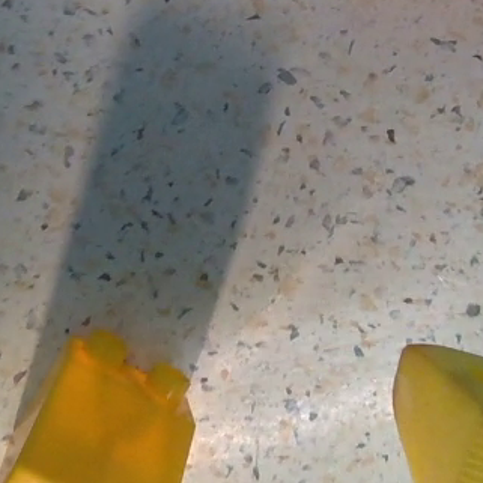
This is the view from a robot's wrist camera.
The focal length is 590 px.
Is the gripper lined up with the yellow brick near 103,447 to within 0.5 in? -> no
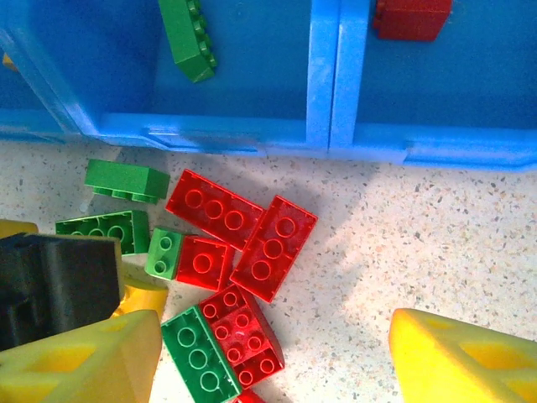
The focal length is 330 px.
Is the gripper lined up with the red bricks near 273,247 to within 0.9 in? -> no
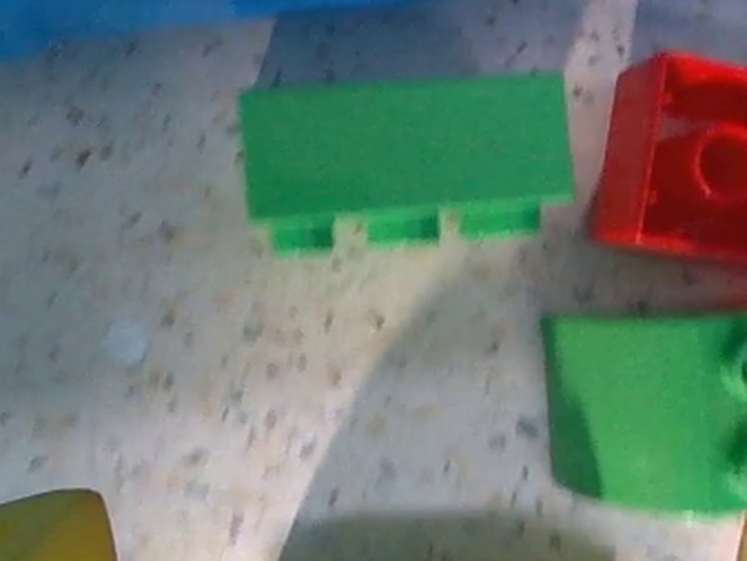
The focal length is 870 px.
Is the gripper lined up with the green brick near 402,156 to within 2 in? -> yes
